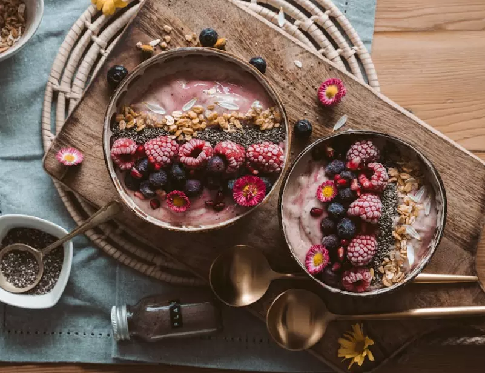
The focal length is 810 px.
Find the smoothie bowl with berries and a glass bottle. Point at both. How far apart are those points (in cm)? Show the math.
Smoothie bowl with berries: at (194, 138), depth: about 57.7 cm
Glass bottle: at (166, 317), depth: about 62.0 cm
Offset in the image plane: about 13.7 cm
Depth offset = 62.0 - 57.7 = 4.3 cm
Total distance = sqrt(offset in the image plane^2 + depth offset^2) = sqrt(13.7^2 + 4.3^2) = 14.4 cm
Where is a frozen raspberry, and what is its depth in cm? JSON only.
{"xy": [266, 157], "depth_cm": 56.0}
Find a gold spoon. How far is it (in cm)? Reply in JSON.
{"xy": [258, 275], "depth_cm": 60.3}
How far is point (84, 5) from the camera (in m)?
0.641
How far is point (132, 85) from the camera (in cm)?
58.1
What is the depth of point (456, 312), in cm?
60.0
